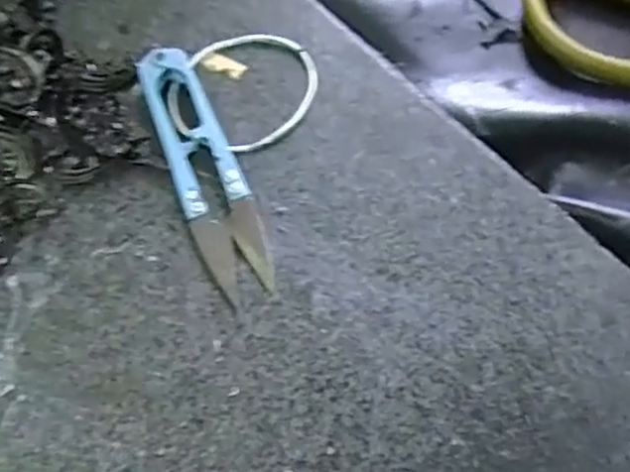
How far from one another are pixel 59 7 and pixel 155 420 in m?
0.178

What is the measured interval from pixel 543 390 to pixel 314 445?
72 millimetres

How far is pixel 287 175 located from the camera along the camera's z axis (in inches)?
9.49

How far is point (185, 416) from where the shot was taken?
208 mm

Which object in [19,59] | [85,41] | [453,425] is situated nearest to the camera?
[453,425]

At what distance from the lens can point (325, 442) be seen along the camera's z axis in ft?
0.665

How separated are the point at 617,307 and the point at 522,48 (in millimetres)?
121

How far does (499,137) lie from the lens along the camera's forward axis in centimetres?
26.0

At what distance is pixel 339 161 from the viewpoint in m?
0.243

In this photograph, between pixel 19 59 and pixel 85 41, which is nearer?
pixel 19 59

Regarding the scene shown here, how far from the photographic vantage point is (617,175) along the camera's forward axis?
252mm

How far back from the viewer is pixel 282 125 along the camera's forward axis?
25.0cm

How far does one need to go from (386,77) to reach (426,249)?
0.072 meters

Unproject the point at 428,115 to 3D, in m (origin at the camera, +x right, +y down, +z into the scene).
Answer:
(0.042, -0.045, 0.249)

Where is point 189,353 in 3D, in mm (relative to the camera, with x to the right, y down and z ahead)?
(-41, 38, 217)

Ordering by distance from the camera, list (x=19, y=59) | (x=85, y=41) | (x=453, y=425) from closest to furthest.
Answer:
(x=453, y=425) < (x=19, y=59) < (x=85, y=41)

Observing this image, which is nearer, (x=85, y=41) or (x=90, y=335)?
(x=90, y=335)

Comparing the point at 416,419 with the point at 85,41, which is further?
the point at 85,41

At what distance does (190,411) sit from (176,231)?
0.062 meters

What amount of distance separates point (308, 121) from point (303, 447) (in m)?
0.117

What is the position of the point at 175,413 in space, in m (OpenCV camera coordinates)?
(-0.044, 0.055, 0.209)

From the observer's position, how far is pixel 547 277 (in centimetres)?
22.1

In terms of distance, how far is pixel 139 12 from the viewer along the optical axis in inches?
10.89
